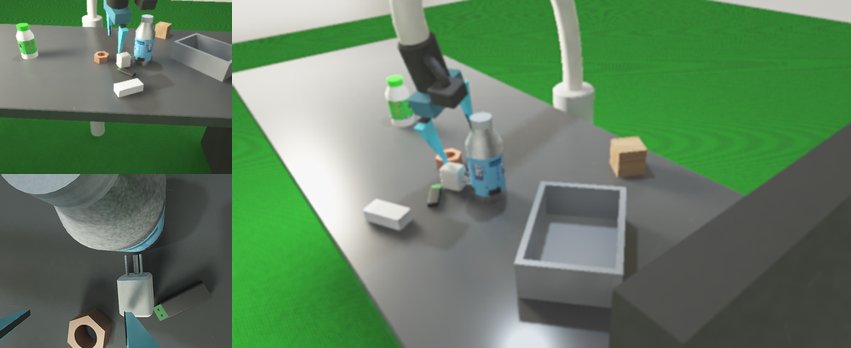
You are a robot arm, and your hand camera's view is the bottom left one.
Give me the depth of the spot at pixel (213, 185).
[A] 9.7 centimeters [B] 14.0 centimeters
B
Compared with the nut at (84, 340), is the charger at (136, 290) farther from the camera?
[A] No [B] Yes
A
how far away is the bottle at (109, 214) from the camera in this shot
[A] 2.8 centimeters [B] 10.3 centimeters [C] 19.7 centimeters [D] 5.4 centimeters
D
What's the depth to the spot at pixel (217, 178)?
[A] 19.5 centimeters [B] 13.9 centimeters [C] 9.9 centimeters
B
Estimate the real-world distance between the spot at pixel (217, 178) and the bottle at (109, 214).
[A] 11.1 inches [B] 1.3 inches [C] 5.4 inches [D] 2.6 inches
C
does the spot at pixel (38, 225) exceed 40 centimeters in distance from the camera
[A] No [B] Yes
A
